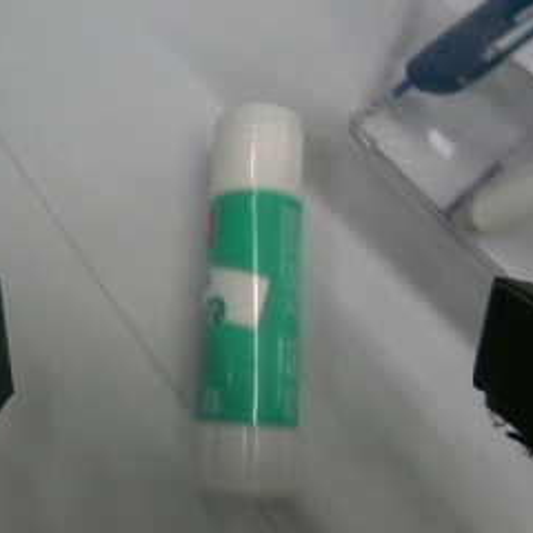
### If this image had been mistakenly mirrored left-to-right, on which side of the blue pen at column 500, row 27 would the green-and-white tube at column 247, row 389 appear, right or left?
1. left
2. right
2

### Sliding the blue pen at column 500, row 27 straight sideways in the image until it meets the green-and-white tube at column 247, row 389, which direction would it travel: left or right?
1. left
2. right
1

